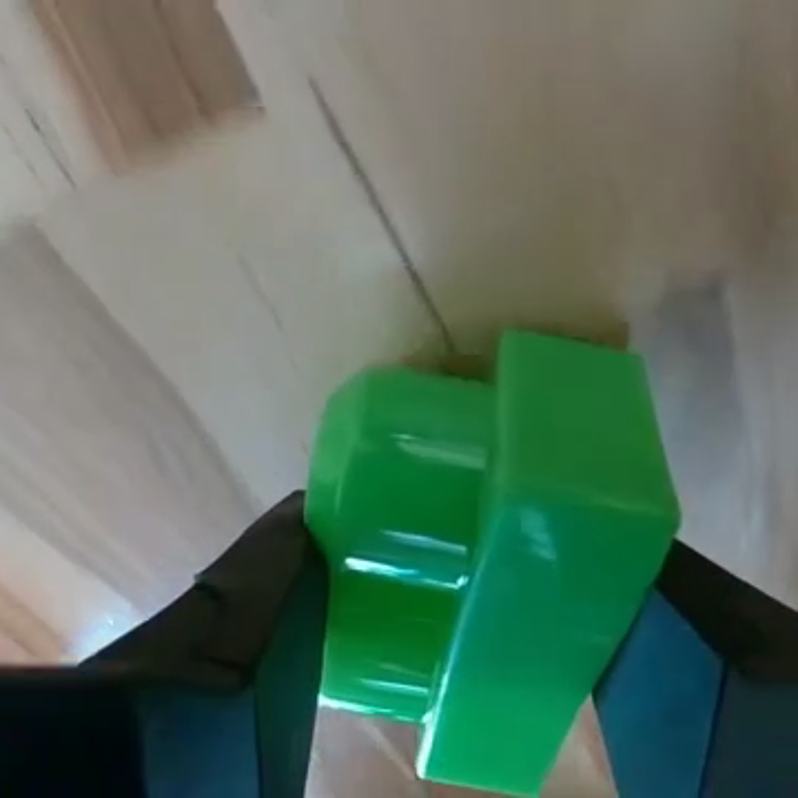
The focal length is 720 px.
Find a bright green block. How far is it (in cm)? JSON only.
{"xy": [495, 508], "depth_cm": 7.3}
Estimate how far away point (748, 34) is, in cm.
7.2
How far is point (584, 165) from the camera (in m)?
0.080
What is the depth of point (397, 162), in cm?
8.1
